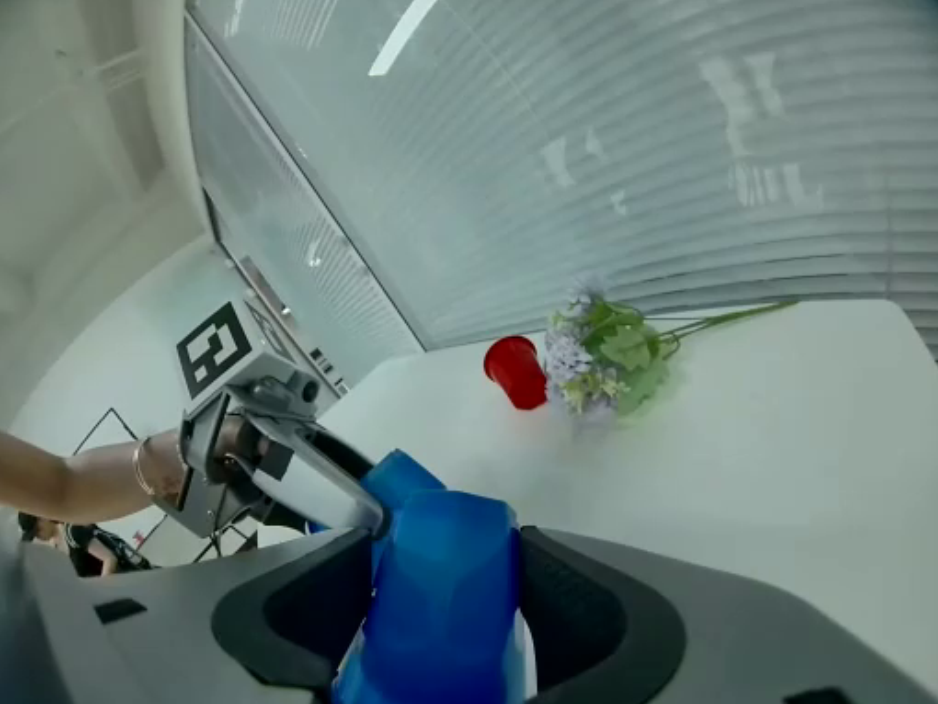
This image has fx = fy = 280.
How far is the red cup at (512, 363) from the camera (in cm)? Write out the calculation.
True size ≈ 9.2 cm
Opposite edges: (495, 343), (545, 399)
Size in the image = √((545 - 495)² + (399 - 343)²) = 75 px
Distance from the camera = focal length × true size / size in the image = 280 × 9.2 / 75 = 34.3 cm
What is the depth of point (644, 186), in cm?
23.5
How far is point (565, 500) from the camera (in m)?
0.20
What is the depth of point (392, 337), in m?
0.87
